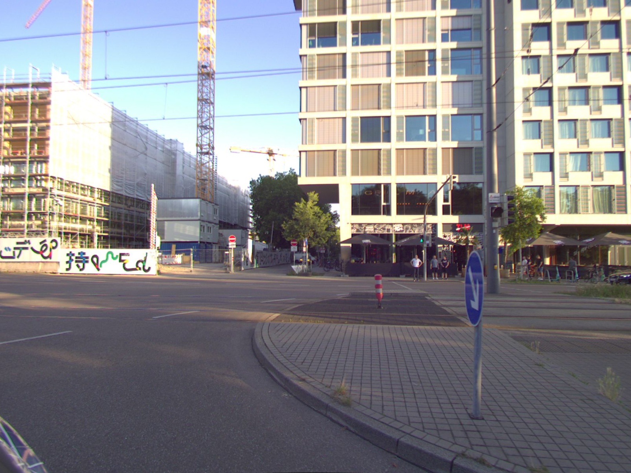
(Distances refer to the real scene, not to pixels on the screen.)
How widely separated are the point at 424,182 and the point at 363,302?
2757 centimetres

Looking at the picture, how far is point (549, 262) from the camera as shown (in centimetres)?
3515

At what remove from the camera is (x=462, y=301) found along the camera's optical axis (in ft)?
39.0

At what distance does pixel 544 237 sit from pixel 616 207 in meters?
7.67

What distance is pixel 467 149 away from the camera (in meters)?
36.5

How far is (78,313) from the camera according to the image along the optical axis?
9352 mm

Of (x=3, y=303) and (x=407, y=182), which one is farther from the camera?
(x=407, y=182)

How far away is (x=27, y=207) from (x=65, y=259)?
17.9 meters

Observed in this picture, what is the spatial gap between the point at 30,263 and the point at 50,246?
2.45 metres

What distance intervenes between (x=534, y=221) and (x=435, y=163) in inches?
474

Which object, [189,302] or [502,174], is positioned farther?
[502,174]

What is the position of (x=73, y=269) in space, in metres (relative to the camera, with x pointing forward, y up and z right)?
(32.85, -2.69, -20.20)

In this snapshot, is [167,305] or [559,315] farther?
[167,305]

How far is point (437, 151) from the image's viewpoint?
36664mm

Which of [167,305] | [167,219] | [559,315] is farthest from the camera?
[167,219]

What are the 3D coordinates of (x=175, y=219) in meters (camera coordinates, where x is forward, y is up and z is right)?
(51.93, 2.13, -18.50)

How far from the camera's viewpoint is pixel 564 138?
111 ft

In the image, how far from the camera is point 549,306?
33.9 ft

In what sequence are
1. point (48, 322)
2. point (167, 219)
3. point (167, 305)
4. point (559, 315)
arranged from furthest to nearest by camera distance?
point (167, 219) → point (167, 305) → point (559, 315) → point (48, 322)

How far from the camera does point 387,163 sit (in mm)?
37073

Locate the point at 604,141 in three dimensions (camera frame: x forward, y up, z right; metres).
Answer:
(33.49, 7.85, 24.62)

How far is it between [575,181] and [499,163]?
6220 mm

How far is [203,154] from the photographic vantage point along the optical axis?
205 ft
